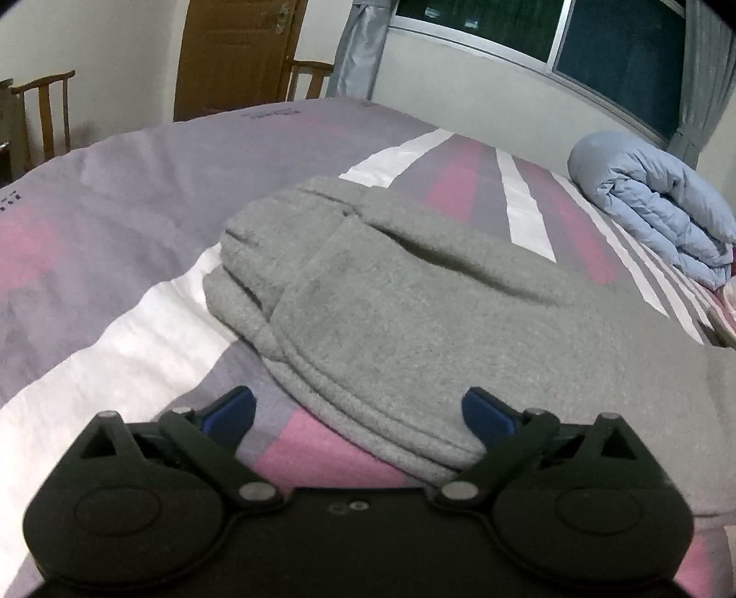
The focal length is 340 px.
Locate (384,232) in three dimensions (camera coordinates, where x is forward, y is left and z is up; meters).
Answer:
(0.197, -0.015, 0.047)

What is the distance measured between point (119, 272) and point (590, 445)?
0.766ft

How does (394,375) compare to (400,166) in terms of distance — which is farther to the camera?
(400,166)

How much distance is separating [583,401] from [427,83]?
165.8 centimetres

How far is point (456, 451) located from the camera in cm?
12.0

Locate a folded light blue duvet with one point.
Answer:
[652,208]

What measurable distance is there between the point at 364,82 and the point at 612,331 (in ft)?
5.17

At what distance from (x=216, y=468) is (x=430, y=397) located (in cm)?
9.4

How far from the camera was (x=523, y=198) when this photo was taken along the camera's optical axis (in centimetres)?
49.3

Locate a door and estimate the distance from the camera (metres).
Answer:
(235, 51), 1.383 metres

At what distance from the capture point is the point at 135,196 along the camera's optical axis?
23.8 centimetres

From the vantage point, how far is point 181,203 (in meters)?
0.25

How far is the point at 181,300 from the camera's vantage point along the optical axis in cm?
16.5

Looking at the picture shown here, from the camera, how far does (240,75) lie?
1.46 meters

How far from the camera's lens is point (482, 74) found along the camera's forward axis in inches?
48.94

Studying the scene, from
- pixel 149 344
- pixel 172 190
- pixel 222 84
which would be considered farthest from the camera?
pixel 222 84

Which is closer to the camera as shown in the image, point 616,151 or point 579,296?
point 579,296

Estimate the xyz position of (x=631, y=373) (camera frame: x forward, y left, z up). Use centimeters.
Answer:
(17.0, -18.0, -4.0)

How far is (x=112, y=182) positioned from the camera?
249 mm
